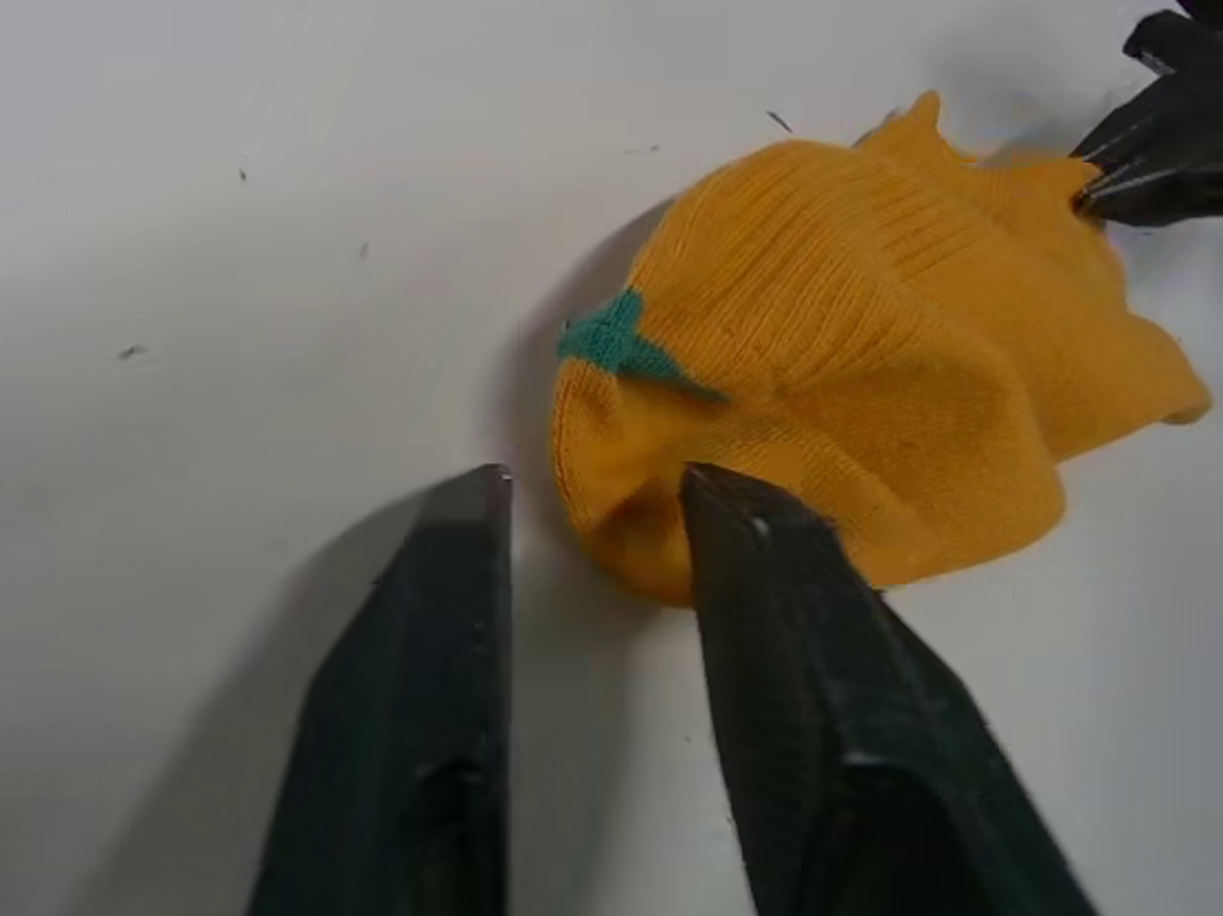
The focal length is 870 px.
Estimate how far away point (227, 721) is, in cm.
8.5
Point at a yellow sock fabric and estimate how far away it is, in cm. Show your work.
Location: (883, 330)
Endpoints: (739, 162), (947, 569)
Apparent span = √((947 − 739)² + (569 − 162)²) = 457 px
Physical span ≈ 6.5 cm
Depth = focal length × physical span / apparent span = 870 × 6.5 / 457 = 12.4 cm
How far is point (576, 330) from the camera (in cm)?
10.4
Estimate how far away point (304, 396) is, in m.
0.102
